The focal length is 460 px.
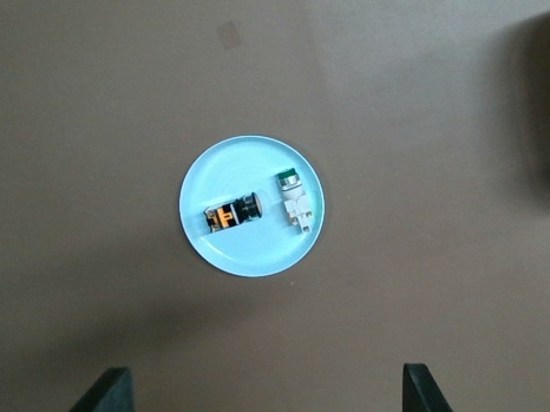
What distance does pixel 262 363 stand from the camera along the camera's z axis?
0.65m

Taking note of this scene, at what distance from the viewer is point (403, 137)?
0.58 metres

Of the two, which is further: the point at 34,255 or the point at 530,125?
the point at 34,255

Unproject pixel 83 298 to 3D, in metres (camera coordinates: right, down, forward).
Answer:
(-0.261, 0.126, 0.638)

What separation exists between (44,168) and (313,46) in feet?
1.24

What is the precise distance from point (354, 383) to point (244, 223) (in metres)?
0.28

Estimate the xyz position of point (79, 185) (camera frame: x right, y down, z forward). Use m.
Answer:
(-0.253, -0.026, 0.608)

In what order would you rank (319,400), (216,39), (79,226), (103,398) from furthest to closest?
(319,400) > (79,226) > (216,39) > (103,398)

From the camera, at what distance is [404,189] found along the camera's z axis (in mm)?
593

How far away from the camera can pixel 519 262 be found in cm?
60.7

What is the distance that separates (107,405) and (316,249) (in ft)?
1.61

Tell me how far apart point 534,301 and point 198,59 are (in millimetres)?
556

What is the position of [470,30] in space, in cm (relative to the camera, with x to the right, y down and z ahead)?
(24.3, -21.9, 55.1)

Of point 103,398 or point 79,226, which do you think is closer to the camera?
point 103,398

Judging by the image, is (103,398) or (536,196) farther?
(536,196)

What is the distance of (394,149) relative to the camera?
584 millimetres

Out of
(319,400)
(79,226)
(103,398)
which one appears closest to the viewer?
(103,398)

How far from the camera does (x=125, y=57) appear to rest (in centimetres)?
57.3

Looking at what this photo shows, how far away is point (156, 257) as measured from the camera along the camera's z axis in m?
0.62

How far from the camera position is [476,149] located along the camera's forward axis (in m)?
0.58

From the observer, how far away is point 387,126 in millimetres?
578

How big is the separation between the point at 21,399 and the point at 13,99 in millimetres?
421

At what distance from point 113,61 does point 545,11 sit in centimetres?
53.9
